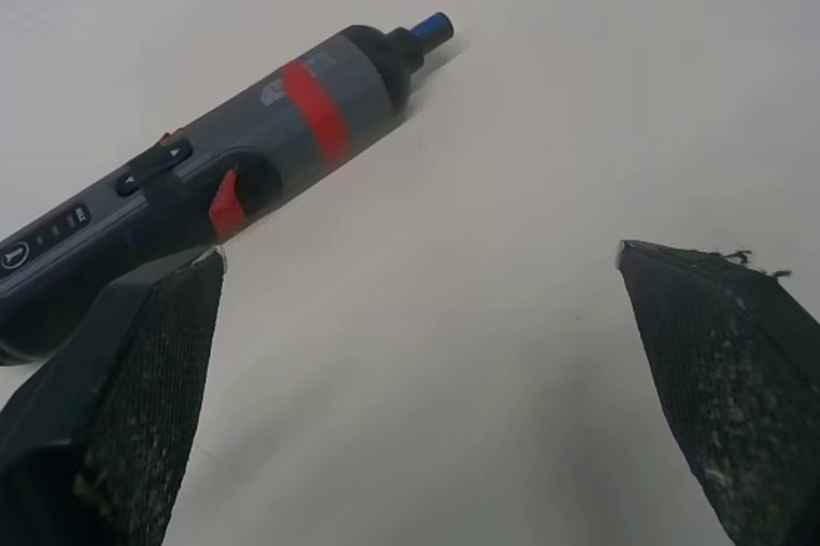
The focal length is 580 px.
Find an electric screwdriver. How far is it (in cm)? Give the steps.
Position in the image: (265, 144)
Endpoints: (174, 133), (236, 230)
Apparent span = √((236 − 174)² + (230 − 133)²) = 115 px
Real span ≈ 3.4 cm
Distance = focal length × real span / apparent span = 580 × 3.4 / 115 = 17.1 cm
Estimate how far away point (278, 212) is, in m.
0.184
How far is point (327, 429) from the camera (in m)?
0.122
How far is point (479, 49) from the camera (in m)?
0.205
